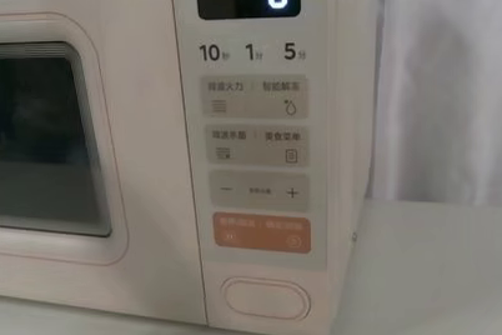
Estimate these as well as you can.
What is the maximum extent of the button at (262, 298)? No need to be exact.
About 6 cm
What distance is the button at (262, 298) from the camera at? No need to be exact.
About 31 cm
